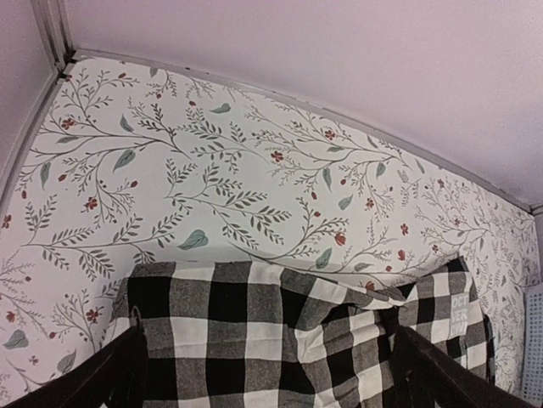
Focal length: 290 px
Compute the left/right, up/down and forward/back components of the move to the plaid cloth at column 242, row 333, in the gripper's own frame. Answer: left: 2.7 centimeters / down: 14.8 centimeters / forward: 12.2 centimeters
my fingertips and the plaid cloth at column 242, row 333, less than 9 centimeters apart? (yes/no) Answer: no
